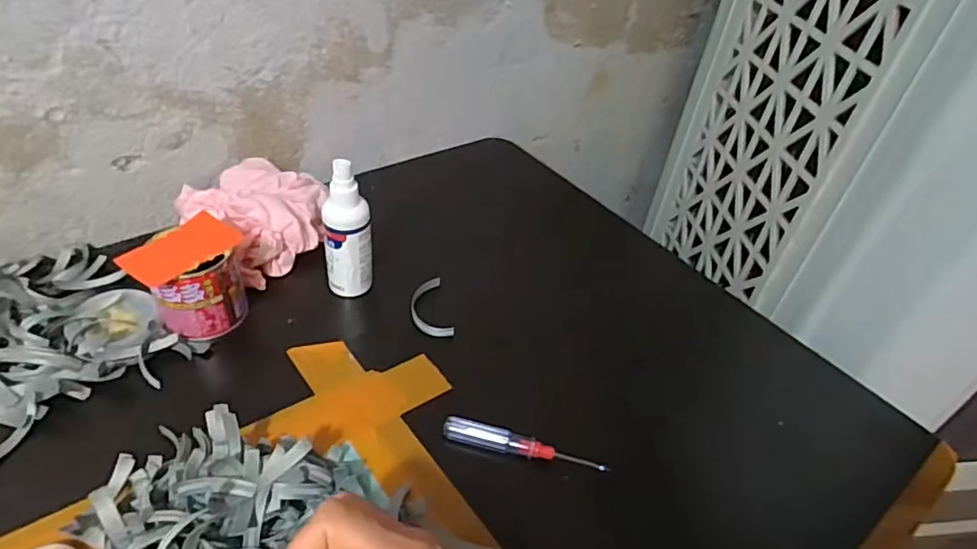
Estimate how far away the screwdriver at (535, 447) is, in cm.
42.1
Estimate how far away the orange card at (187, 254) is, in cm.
44.7
